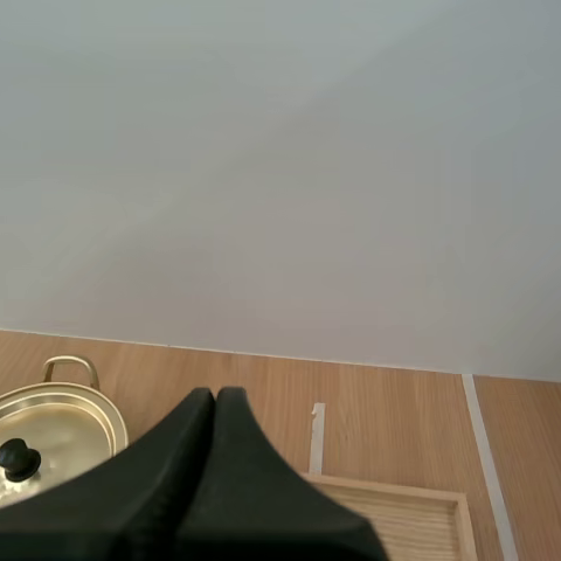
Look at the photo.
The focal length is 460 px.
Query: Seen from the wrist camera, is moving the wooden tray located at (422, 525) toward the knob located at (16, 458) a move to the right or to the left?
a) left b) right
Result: a
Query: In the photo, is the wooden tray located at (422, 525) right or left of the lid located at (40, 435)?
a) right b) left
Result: a
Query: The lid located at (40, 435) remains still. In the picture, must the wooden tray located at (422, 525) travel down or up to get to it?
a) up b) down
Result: a
